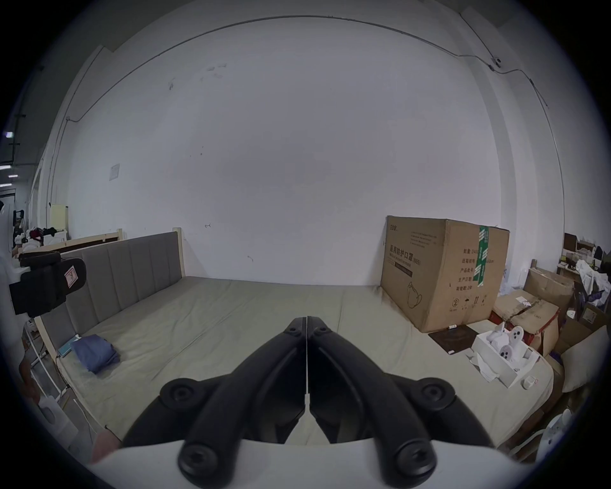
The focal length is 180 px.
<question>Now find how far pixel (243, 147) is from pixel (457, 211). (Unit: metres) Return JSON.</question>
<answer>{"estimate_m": 1.698}</answer>
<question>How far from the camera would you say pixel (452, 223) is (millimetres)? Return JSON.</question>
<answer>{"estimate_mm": 549}</answer>
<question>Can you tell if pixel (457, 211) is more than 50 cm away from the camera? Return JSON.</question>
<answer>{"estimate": true}</answer>
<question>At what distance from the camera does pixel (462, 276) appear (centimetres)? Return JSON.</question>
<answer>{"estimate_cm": 57.2}</answer>
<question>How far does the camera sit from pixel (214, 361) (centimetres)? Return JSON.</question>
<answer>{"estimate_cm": 45.8}</answer>
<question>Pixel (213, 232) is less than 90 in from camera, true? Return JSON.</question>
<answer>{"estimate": true}</answer>
